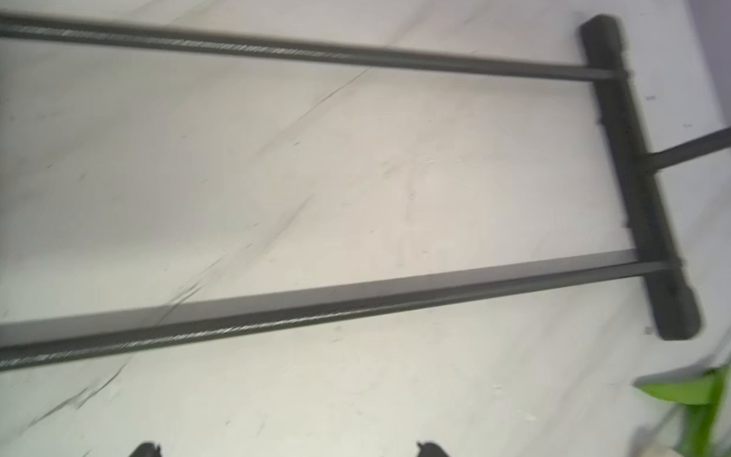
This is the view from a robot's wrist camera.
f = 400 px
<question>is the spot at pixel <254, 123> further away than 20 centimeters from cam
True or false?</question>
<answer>true</answer>
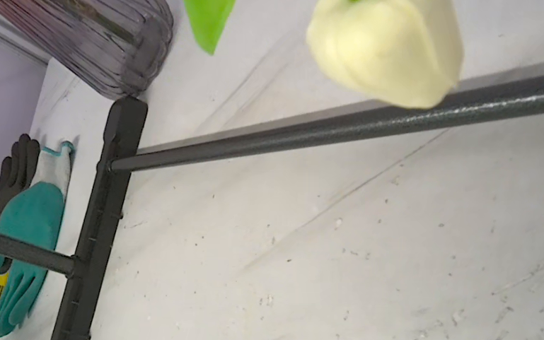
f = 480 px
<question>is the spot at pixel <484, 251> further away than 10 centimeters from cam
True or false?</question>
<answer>true</answer>
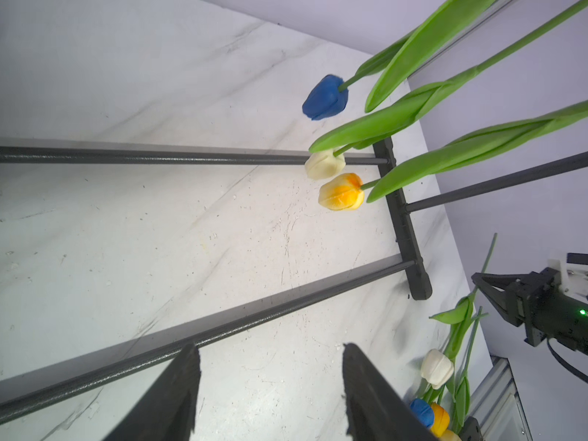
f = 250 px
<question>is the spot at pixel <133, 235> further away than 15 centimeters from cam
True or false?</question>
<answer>true</answer>
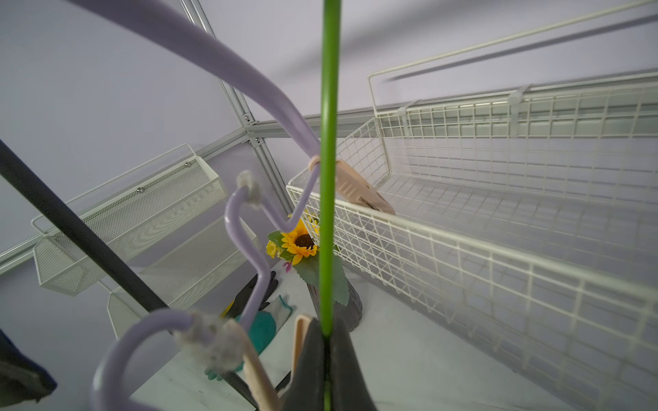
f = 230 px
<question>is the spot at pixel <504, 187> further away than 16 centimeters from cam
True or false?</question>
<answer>true</answer>
